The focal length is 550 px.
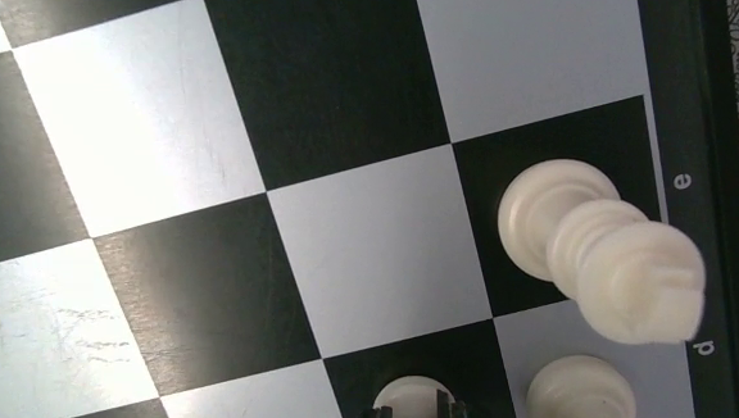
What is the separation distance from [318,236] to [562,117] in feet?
0.147

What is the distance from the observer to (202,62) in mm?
91

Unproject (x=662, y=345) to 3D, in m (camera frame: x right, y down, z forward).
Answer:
(0.053, 0.025, 0.094)

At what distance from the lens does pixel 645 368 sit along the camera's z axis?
0.095 meters

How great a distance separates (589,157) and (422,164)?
0.027 m

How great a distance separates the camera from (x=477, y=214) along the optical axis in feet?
0.301

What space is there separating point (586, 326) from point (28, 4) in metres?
0.105

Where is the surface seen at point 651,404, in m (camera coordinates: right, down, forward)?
(0.052, 0.036, 0.096)

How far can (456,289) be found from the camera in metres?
0.095

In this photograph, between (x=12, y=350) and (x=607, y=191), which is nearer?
(x=607, y=191)

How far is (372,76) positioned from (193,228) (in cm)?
4.0

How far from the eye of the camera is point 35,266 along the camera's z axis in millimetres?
100

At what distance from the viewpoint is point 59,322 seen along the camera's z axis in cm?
10.2

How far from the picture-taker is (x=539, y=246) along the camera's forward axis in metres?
0.081

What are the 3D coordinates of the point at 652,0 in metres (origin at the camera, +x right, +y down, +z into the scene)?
(0.044, -0.032, 0.083)

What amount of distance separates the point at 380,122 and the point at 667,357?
0.218 feet

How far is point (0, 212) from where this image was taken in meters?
0.098

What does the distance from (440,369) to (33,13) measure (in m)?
0.088

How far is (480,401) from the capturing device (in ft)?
0.324
